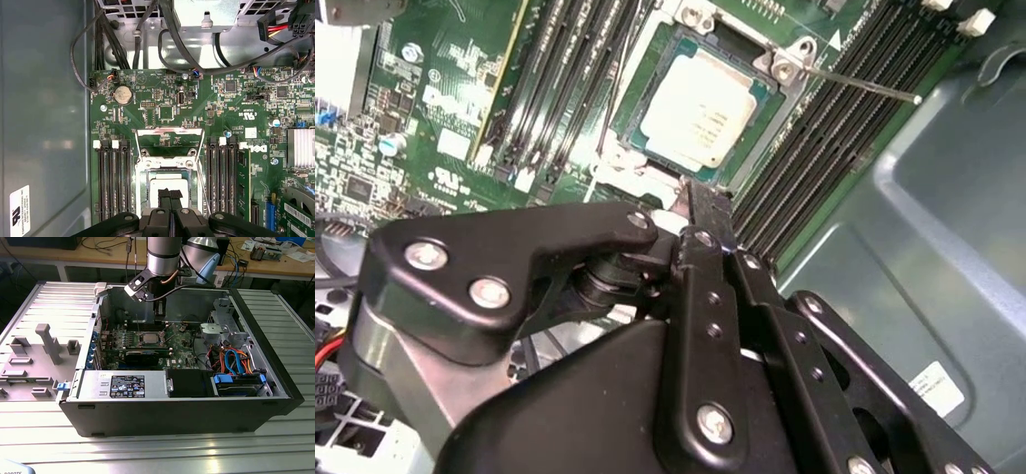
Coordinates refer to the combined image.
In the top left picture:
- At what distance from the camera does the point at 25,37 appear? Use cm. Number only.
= 13
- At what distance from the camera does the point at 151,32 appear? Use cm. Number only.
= 24
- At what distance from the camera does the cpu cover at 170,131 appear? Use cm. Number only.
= 22
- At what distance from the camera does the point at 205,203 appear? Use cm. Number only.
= 22
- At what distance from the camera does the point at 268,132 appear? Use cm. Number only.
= 22
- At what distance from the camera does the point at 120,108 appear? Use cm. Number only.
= 23
